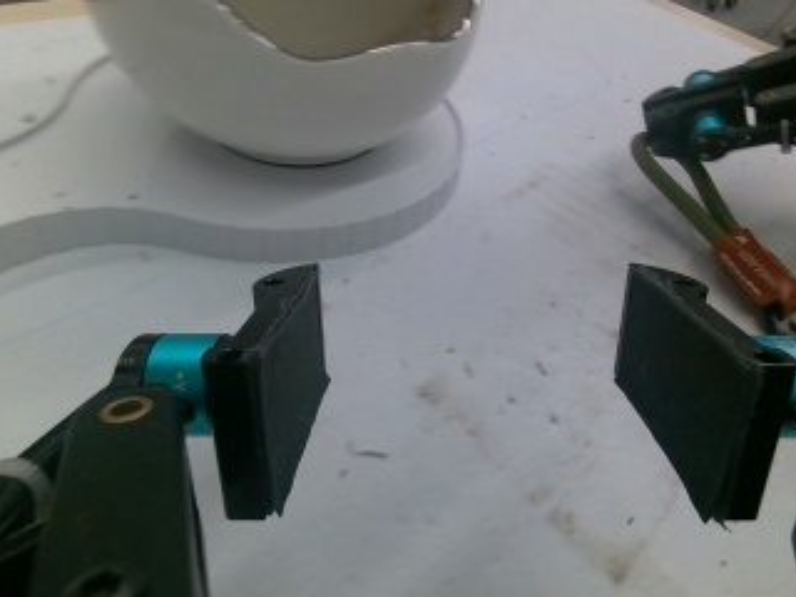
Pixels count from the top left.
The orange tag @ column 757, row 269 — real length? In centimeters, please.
4.0 cm
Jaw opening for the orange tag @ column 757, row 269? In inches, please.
0.7 in
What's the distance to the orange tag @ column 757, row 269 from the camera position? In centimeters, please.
21.6 cm
